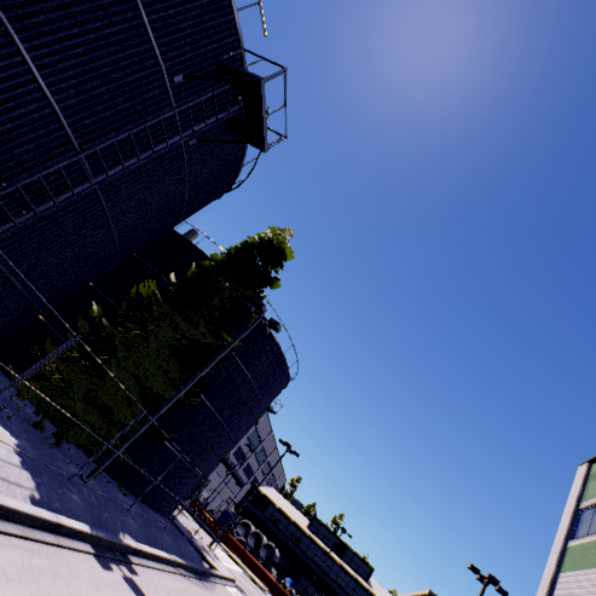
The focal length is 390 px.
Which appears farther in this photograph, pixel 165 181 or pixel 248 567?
pixel 248 567

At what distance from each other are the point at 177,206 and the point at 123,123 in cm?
452

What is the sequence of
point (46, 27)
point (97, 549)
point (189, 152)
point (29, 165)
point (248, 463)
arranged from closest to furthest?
point (46, 27)
point (29, 165)
point (97, 549)
point (189, 152)
point (248, 463)

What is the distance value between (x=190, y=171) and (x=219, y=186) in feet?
9.50

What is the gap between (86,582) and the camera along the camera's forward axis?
28.6 feet

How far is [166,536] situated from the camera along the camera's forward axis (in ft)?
67.6

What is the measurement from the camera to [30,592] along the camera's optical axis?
6687mm

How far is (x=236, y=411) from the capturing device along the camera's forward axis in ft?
87.6

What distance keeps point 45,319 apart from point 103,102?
16633 mm

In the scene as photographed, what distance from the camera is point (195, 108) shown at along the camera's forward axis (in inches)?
491

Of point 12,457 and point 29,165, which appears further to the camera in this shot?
point 12,457

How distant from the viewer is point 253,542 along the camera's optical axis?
173 ft

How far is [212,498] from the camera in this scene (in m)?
57.1

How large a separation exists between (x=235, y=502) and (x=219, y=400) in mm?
44975

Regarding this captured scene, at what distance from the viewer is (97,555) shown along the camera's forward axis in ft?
34.5

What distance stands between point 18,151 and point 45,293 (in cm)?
522

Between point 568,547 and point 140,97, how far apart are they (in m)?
23.5

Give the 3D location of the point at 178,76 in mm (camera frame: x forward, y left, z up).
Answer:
(11467, 3447, 6489)

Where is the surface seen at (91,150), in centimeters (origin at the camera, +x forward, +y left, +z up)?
(1031, 528, 382)

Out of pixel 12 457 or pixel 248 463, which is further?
pixel 248 463

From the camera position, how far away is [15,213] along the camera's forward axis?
10.2 metres

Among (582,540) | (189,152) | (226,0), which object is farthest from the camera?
(582,540)

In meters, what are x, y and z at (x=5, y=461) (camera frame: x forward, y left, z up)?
(10.65, 7.50, -4.20)
